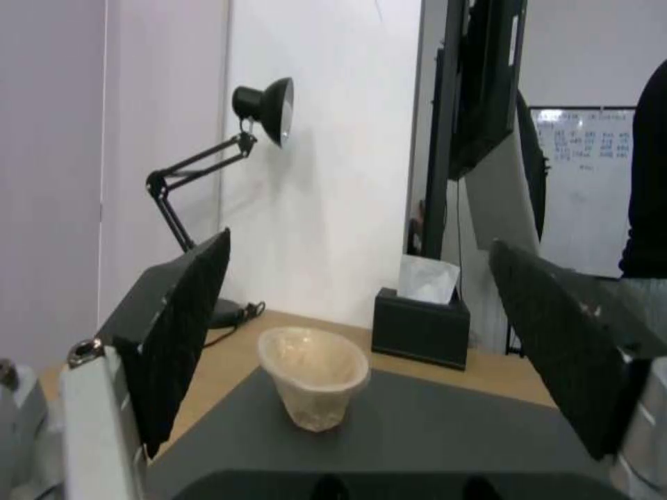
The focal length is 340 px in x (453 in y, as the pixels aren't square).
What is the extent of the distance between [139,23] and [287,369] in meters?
0.95

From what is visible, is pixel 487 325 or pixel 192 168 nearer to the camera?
pixel 192 168

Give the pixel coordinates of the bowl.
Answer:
[314,377]

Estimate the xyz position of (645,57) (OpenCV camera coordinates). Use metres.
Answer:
(2.227, -1.041, 2.354)

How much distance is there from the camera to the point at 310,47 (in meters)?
0.92

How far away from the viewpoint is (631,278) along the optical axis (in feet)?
3.58

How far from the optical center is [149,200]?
3.364 ft

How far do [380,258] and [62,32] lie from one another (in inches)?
37.68

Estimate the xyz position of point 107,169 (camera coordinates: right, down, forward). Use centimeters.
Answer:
(-70.5, -20.0, 105.3)

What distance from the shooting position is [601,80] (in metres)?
2.42

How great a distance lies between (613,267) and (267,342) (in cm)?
284.1

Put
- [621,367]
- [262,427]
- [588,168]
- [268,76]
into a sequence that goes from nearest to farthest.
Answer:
[621,367], [262,427], [268,76], [588,168]

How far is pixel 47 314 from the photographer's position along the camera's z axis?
3.031 ft

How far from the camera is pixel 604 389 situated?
3.21 inches

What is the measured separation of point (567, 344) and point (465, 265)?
9.539 feet

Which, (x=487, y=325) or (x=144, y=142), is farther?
(x=487, y=325)

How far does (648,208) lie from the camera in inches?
41.02

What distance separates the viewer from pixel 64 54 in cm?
89.5
